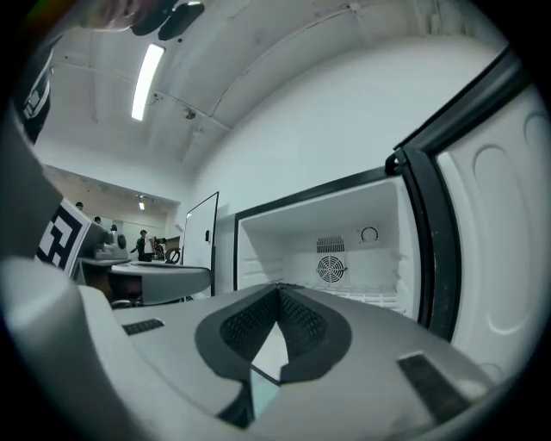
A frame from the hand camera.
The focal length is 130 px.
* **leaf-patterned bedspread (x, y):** No leaf-patterned bedspread visible
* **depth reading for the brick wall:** Not visible
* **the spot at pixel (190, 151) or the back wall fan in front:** The back wall fan
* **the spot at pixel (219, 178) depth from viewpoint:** 1.69 m
